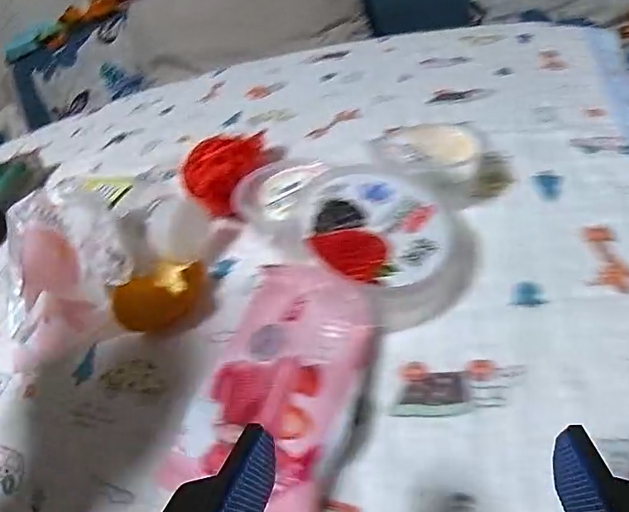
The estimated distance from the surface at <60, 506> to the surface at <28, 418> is 7.6 cm.
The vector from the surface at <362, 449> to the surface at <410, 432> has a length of 2.1 cm.
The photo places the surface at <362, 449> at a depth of 20.2 cm.
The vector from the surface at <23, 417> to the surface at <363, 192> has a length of 25.0 cm.
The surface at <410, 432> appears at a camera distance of 20.1 cm.
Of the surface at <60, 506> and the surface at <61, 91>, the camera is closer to the surface at <60, 506>.
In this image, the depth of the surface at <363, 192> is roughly 26.6 cm.
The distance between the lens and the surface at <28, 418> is 27.4 cm.
